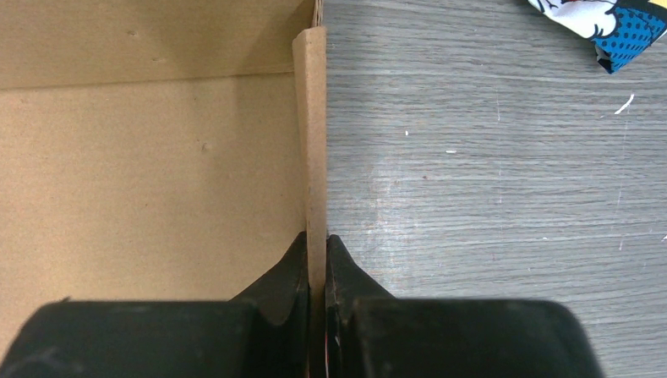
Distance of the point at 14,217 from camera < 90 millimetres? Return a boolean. false
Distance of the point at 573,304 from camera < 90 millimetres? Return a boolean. false
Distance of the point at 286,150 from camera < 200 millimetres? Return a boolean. true
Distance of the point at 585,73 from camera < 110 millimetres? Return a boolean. false
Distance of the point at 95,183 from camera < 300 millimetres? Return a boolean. true
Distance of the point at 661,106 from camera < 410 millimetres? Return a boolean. true
